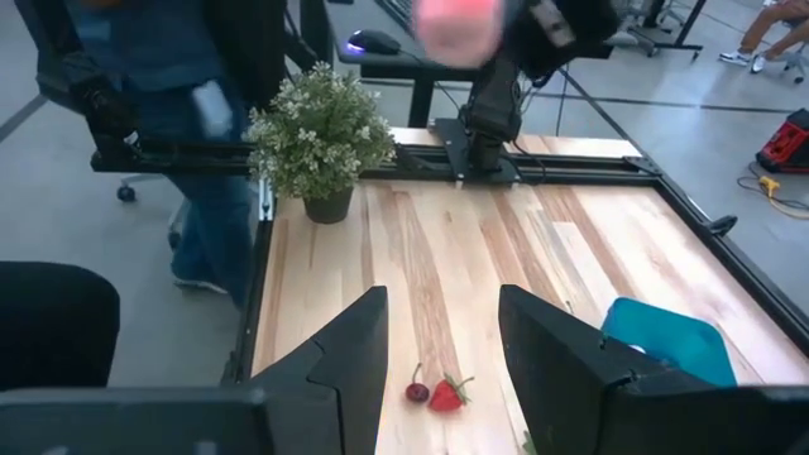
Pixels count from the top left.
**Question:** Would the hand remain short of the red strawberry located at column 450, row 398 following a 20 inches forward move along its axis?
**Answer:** No

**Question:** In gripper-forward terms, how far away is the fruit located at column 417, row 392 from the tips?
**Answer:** 24.7 centimetres

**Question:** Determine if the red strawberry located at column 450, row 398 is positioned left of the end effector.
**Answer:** No

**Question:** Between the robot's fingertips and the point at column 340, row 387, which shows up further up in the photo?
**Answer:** The robot's fingertips

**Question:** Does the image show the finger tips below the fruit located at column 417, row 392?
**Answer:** No

